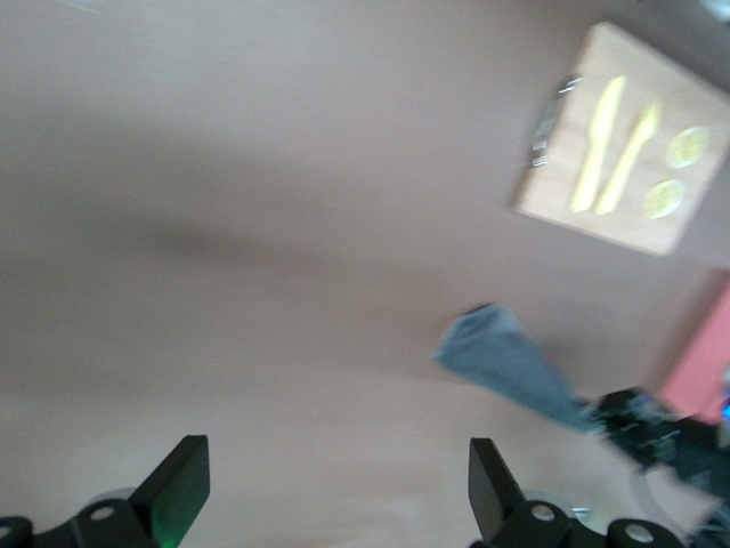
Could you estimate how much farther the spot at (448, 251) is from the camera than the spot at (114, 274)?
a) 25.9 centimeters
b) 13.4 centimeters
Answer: b
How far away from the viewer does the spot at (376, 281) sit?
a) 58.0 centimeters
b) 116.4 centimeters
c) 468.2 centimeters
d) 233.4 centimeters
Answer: a
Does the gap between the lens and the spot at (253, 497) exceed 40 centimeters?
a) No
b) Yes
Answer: b
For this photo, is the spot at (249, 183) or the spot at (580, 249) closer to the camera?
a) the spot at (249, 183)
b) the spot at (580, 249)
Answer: a
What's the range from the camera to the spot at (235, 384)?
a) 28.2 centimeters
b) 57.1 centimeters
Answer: b
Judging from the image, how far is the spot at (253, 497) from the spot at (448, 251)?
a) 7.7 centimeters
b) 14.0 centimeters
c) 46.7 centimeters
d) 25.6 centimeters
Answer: c
